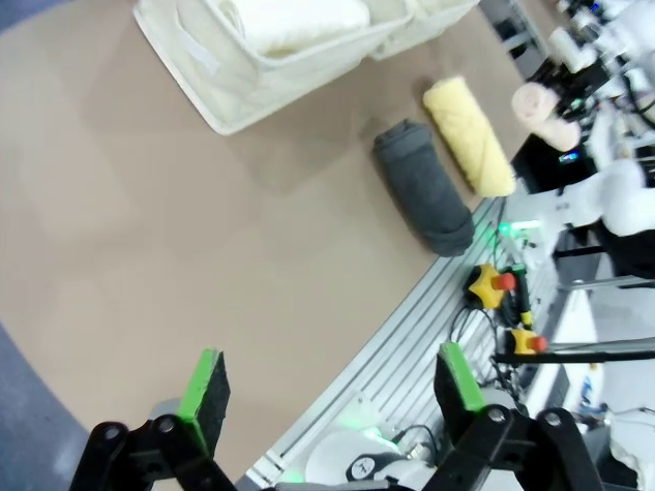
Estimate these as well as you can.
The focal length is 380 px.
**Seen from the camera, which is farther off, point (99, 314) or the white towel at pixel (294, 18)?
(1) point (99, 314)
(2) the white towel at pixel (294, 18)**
2

